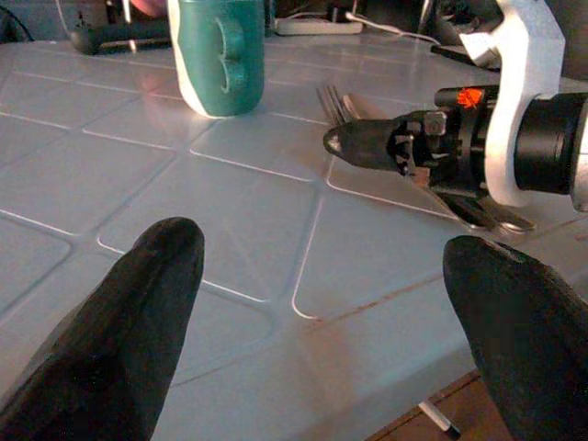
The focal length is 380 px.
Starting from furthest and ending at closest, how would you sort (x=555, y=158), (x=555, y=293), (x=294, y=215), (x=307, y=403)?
(x=294, y=215)
(x=555, y=158)
(x=307, y=403)
(x=555, y=293)

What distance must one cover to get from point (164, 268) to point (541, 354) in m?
0.072

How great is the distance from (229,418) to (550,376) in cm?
9.9

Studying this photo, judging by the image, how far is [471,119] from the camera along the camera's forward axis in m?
0.184

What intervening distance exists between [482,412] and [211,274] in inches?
5.05

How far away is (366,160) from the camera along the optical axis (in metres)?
0.231

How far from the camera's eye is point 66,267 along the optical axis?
176 mm

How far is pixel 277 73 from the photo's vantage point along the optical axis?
470 millimetres

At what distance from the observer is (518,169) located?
0.177 metres

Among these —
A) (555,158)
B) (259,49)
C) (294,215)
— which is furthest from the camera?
(259,49)

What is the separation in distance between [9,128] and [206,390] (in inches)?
11.70

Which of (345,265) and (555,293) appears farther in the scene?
(345,265)

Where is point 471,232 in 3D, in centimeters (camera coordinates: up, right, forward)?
(-0.7, 10.4, 22.1)

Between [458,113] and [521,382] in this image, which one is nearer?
[521,382]

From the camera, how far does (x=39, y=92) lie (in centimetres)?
37.6

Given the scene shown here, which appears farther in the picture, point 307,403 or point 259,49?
point 259,49

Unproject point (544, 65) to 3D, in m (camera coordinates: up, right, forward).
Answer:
(0.072, 0.113, 0.170)

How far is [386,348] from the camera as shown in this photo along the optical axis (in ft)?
0.501

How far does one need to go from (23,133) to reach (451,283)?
337 mm

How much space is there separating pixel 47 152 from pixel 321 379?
0.257 meters

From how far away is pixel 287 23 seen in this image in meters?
0.711

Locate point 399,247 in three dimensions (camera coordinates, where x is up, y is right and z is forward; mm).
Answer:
(-15, 56, 205)

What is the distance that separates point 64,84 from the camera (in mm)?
402
